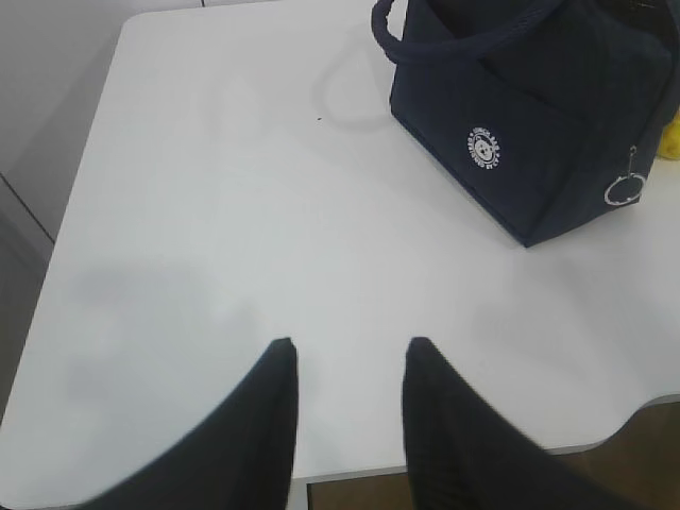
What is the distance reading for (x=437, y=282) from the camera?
0.403m

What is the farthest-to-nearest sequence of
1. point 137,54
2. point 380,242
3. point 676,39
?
1. point 137,54
2. point 380,242
3. point 676,39

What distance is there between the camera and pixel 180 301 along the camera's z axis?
40.7cm

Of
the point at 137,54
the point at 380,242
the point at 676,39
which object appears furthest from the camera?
the point at 137,54

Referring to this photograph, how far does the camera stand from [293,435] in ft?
0.363

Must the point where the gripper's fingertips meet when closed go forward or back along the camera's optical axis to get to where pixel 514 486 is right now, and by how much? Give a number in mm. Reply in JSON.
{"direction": "back", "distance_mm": 54}

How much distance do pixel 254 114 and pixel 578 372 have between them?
14.92 inches

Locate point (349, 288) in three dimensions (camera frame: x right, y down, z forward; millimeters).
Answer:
(7, 39, 404)

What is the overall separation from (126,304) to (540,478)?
391 mm

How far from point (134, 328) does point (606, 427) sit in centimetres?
33.1

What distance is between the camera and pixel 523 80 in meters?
0.346

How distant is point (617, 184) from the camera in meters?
0.374

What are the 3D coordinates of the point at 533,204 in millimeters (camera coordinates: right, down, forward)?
(142, -24, 386)

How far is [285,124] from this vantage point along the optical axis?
0.527 m

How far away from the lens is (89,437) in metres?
0.347

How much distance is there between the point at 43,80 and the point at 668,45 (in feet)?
2.274

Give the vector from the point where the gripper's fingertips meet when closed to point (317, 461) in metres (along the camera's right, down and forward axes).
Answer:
(-0.017, 0.104, 0.208)

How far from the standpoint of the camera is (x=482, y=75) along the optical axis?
0.372 metres

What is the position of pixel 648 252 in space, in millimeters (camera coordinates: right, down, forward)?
(237, 11, 406)

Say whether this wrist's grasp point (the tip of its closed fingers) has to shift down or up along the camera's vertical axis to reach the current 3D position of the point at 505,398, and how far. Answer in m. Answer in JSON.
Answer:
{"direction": "down", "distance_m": 0.070}

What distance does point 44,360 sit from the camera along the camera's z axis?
1.256ft

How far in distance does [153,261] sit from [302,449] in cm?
19.9

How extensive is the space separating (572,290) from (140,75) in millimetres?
497

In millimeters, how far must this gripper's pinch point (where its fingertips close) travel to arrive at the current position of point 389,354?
255

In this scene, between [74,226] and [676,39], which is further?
[74,226]

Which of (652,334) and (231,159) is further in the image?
(231,159)
